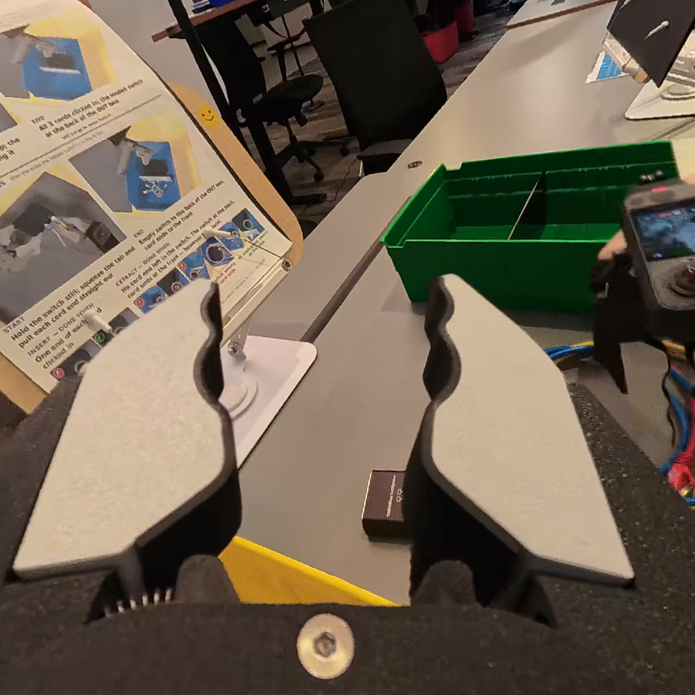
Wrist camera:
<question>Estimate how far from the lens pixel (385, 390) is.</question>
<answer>530 millimetres</answer>
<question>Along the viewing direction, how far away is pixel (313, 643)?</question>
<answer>54 millimetres</answer>
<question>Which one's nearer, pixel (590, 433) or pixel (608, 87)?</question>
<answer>Pixel (590, 433)</answer>
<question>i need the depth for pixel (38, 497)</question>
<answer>68 millimetres</answer>
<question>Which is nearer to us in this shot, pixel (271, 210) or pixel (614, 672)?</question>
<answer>Pixel (614, 672)</answer>
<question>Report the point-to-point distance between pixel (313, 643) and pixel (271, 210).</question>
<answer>523 millimetres</answer>
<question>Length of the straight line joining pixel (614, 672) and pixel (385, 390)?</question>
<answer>478 millimetres</answer>
